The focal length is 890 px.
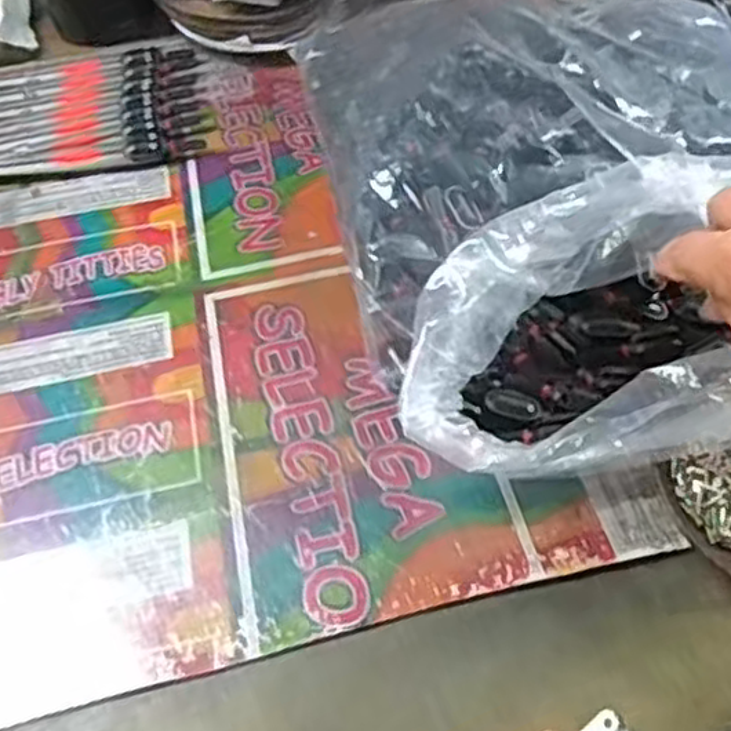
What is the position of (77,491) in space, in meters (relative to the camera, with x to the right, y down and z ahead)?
(-0.114, 0.050, 0.366)

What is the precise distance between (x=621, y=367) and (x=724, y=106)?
0.491 ft

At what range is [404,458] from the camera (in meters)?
0.36

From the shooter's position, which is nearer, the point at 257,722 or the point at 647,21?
the point at 257,722

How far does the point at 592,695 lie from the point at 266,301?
226 mm

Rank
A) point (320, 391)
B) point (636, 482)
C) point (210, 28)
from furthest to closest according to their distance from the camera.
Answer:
point (210, 28), point (320, 391), point (636, 482)

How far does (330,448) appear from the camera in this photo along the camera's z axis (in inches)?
14.50

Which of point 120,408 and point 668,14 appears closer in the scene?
point 120,408

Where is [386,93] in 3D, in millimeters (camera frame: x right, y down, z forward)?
(10, -132, 422)

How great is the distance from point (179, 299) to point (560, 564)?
21.8cm

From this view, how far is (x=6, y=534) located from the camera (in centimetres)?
35.7

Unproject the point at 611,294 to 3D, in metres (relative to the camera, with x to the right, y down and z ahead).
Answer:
(0.110, -0.032, 0.389)

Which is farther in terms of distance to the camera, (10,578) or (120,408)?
(120,408)

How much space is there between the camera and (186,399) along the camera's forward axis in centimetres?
39.1

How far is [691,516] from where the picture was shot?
1.048ft

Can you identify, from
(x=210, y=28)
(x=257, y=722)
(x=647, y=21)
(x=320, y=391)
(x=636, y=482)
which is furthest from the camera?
(x=210, y=28)

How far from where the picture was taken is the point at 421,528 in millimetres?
340

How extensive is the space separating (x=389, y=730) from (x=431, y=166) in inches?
9.09

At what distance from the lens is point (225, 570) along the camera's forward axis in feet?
1.11

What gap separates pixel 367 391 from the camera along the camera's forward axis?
1.267ft

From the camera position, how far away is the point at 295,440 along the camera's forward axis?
0.37m

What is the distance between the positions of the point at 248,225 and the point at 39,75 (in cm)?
20.5

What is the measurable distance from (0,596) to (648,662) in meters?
0.23
